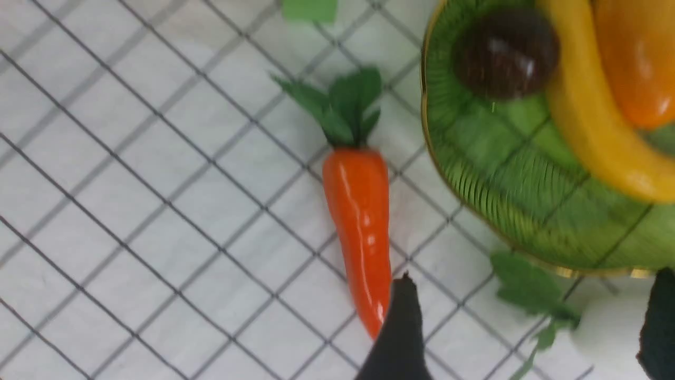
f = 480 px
Operator: In this image, which is closer: the carrot or pixel <340, 75>? Don't guess: give "missing" if it isn't shown.
Robot: The carrot.
